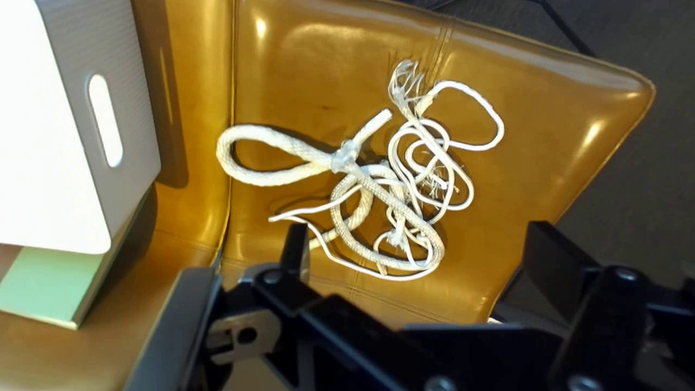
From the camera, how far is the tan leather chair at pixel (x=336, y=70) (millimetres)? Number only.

457

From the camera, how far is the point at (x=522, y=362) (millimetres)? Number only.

83

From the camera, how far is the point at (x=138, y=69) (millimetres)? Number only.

464

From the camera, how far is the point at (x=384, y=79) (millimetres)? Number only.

460

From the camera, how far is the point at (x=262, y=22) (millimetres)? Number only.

430

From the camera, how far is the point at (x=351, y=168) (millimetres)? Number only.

512

